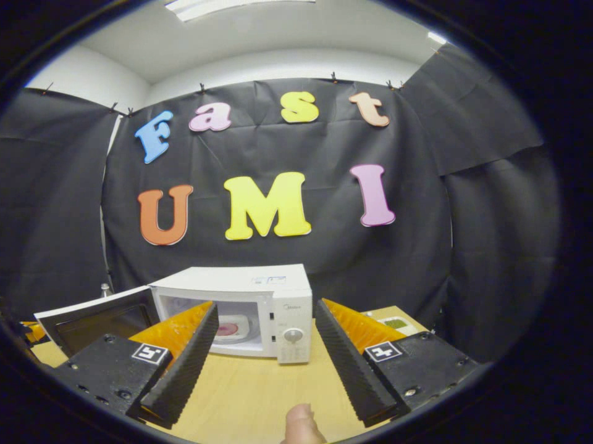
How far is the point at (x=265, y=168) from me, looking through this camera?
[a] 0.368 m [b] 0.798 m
b
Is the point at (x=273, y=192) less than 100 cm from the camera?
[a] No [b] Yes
b
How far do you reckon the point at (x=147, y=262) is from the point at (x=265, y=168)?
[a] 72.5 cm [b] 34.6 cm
a
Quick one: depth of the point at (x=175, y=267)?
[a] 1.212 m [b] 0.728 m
b
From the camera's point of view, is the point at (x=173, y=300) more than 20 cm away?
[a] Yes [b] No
a
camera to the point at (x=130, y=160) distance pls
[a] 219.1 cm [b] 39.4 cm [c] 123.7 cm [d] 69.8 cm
d
